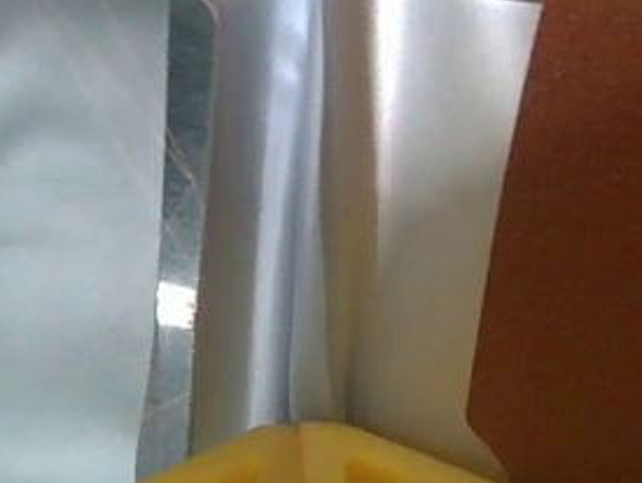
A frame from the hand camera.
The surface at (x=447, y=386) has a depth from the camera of 8 centimeters.
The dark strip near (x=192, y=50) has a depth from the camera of 8 centimeters.
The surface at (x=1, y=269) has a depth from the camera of 9 centimeters.
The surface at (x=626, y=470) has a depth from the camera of 8 centimeters.
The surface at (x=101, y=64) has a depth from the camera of 8 centimeters.
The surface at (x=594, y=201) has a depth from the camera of 7 centimeters.
